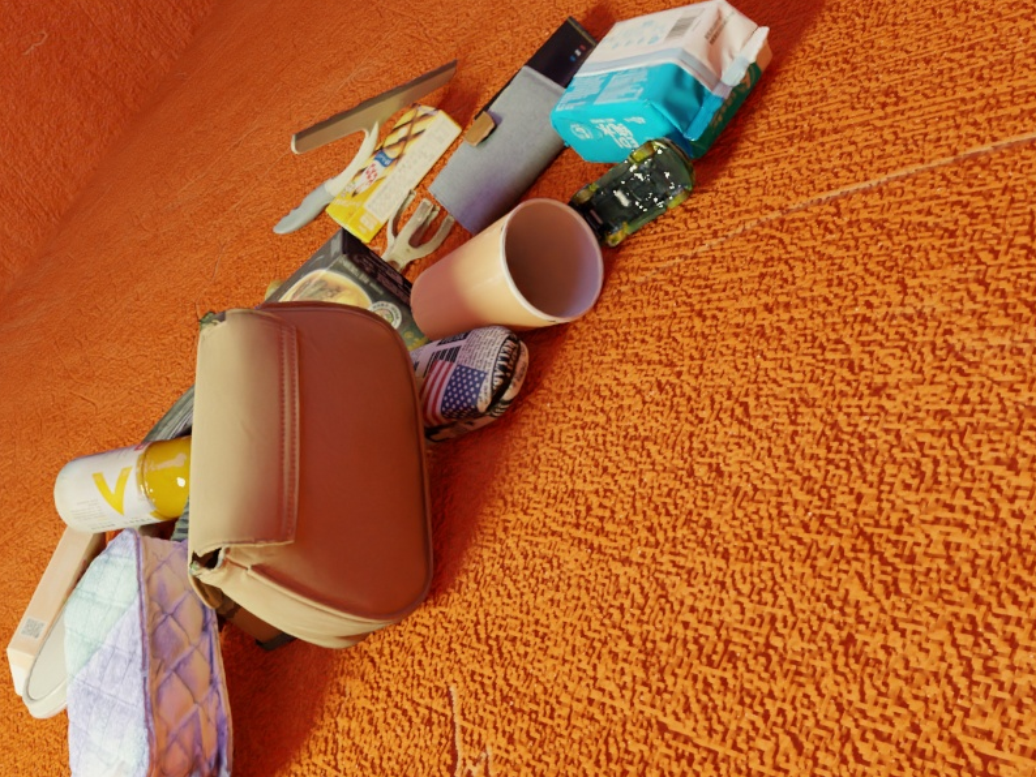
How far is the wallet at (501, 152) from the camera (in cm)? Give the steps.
Edge pixels: (561, 85), (450, 215)
Actual span ≈ 13.5 cm
Apparent span = √((561 − 450)² + (215 − 85)²) = 171 px
Focal length ≈ 1200 px
Depth = focal length × actual span / apparent span = 1200 × 13.5 / 171 = 94.7 cm
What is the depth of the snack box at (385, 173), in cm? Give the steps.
Edge pixels: (439, 109), (345, 229)
Actual span ≈ 14.5 cm
Apparent span = √((439 − 345)² + (229 − 109)²) = 152 px
Depth = focal length × actual span / apparent span = 1200 × 14.5 / 152 = 114.5 cm
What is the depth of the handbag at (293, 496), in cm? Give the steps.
Edge pixels: (309, 301), (309, 643)
Actual span ≈ 20.2 cm
Apparent span = 643 − 301 = 342 px
Depth = focal length × actual span / apparent span = 1200 × 20.2 / 342 = 70.9 cm
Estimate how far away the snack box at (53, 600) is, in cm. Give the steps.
Edge pixels: (99, 533), (15, 690)
Actual span ≈ 15.8 cm
Apparent span = √((99 − 15)² + (690 − 533)²) = 178 px
Depth = focal length × actual span / apparent span = 1200 × 15.8 / 178 = 106.5 cm
